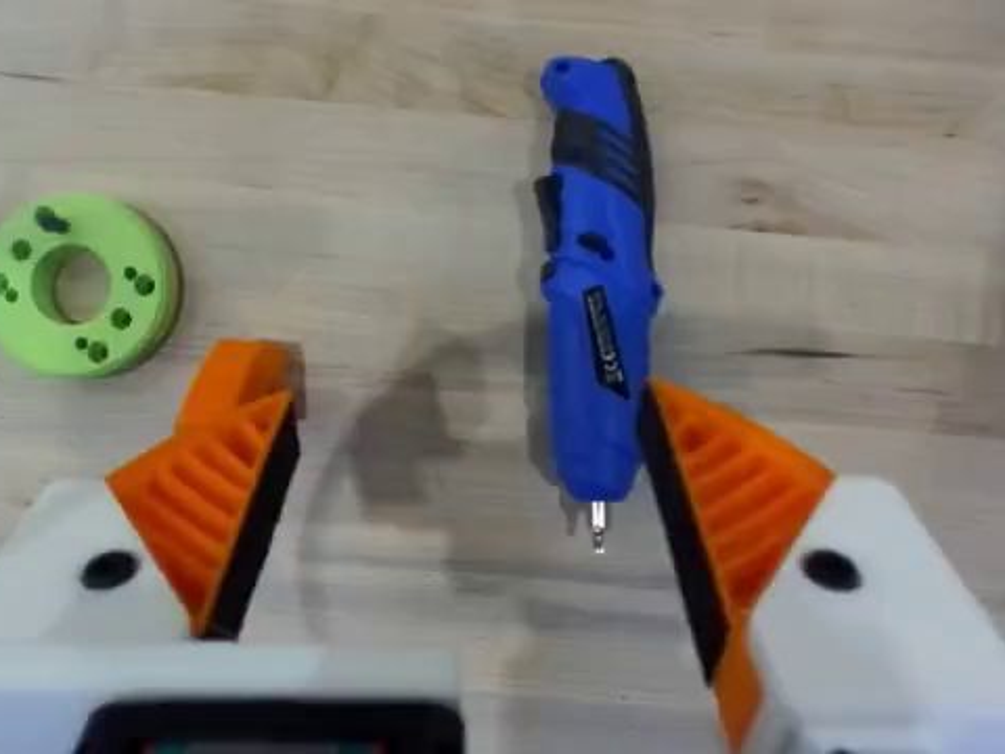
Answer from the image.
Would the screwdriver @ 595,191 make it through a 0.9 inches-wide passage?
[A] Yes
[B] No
B
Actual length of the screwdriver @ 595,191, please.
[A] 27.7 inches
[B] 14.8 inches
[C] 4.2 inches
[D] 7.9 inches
D
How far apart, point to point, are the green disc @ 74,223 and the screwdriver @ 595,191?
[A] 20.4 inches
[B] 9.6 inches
B
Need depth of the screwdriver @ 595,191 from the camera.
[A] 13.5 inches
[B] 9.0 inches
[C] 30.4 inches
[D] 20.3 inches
A
